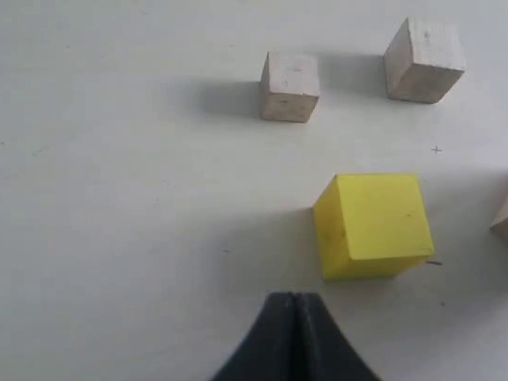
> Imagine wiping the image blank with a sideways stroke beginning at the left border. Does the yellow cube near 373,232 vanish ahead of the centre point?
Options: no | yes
no
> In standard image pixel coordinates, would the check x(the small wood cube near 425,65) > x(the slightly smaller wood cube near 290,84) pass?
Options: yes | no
yes
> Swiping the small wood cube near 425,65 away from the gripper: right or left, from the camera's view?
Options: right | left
right
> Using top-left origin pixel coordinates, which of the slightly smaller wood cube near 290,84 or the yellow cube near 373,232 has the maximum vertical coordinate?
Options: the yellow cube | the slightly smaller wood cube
the yellow cube
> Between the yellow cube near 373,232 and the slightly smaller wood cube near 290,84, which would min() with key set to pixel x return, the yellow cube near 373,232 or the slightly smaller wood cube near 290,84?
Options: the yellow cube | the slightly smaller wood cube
the slightly smaller wood cube
